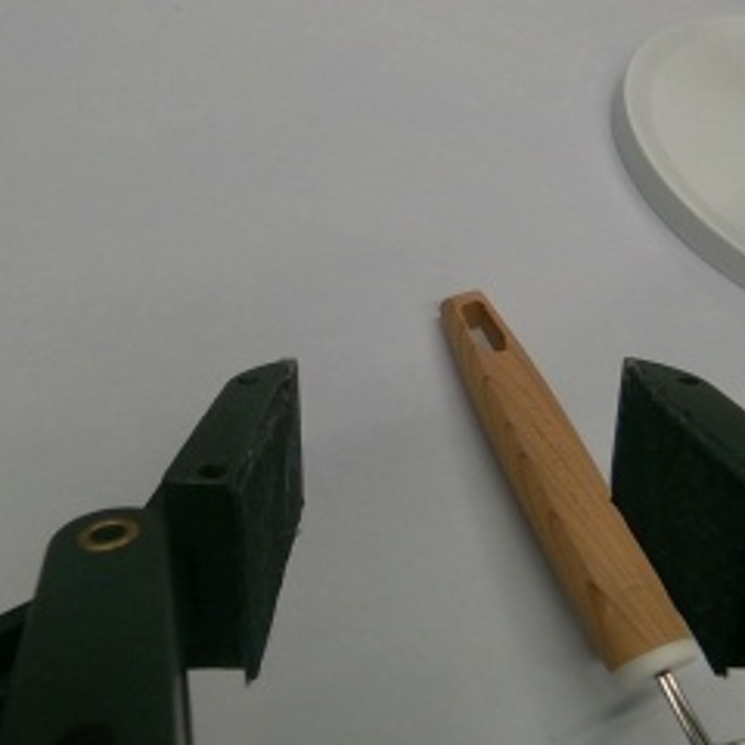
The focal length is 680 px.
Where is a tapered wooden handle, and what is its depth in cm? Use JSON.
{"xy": [641, 641], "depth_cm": 14.9}
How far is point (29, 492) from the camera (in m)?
0.174
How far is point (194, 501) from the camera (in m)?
0.070
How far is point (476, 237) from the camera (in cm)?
24.4
